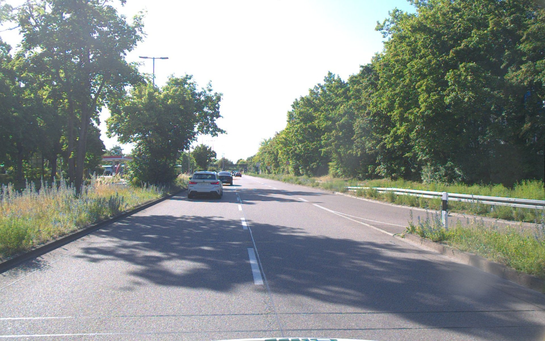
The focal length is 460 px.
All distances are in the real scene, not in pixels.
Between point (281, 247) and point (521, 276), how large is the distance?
14.1 ft

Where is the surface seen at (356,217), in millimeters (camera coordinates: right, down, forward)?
(2774, 1637, 15872)

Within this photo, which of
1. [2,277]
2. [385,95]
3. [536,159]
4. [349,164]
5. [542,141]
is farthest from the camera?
[349,164]

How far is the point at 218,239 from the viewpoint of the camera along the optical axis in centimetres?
1022

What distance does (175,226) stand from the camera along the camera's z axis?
12.5 metres

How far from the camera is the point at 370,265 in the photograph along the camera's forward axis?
7.64m

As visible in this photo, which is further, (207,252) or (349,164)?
(349,164)

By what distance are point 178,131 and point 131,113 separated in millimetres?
3971

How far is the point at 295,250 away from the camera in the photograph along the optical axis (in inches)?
352

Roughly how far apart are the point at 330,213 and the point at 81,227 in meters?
9.05

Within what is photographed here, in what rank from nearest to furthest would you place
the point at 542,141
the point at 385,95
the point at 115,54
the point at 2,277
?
the point at 2,277, the point at 115,54, the point at 542,141, the point at 385,95

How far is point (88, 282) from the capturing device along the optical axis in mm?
6231

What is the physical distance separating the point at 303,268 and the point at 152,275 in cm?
232

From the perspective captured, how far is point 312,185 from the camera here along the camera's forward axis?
43875mm

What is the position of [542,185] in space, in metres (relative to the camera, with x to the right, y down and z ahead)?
(12.08, 0.77, 20.88)

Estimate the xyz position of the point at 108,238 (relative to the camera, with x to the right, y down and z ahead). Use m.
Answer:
(-3.76, 1.51, 10.21)

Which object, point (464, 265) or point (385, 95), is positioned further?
point (385, 95)

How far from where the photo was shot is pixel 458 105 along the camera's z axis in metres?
26.1

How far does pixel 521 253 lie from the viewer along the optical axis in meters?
7.29

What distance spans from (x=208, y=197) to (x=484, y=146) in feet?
53.7

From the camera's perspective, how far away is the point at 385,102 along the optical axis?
3143 cm

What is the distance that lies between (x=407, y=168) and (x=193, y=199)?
59.3 ft
